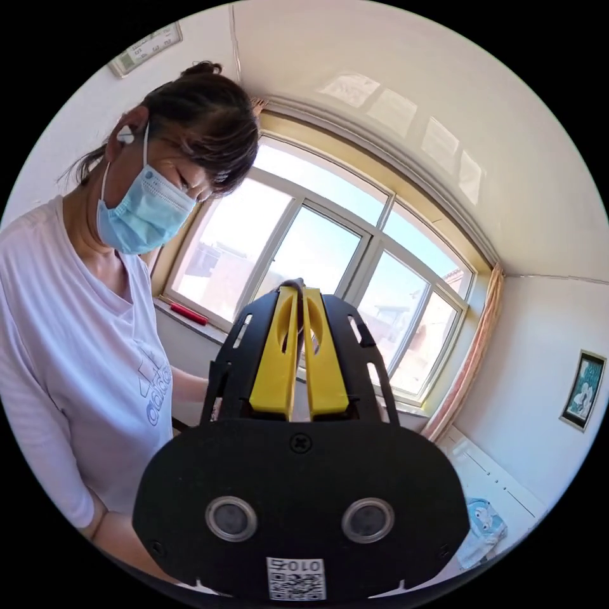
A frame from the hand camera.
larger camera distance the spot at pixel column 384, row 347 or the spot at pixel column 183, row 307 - the spot at pixel column 384, row 347
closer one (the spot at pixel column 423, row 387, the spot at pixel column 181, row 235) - the spot at pixel column 181, row 235
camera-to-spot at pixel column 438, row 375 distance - 1.75 m
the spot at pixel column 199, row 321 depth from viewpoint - 1.37 m
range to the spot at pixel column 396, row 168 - 1.17 m
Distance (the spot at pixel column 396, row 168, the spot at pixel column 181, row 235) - 2.09 m
